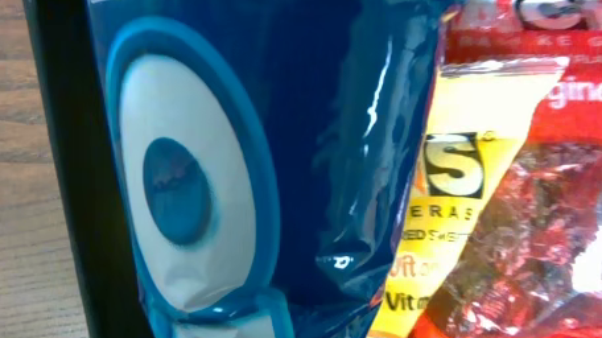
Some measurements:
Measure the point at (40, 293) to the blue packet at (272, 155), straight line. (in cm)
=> 15.5
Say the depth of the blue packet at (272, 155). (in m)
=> 0.055
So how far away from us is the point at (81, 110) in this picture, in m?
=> 0.143
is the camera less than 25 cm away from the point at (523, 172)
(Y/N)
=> Y.
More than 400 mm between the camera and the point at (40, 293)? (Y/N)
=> N.
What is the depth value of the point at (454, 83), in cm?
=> 11.9
